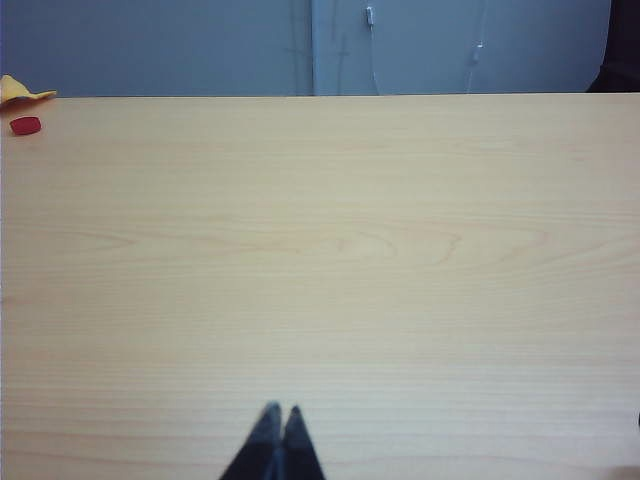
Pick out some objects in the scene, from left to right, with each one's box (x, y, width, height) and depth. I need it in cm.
- yellow cloth: [0, 75, 57, 29]; 66.8 cm
- red bottle cap: [10, 117, 31, 18]; 57.3 cm

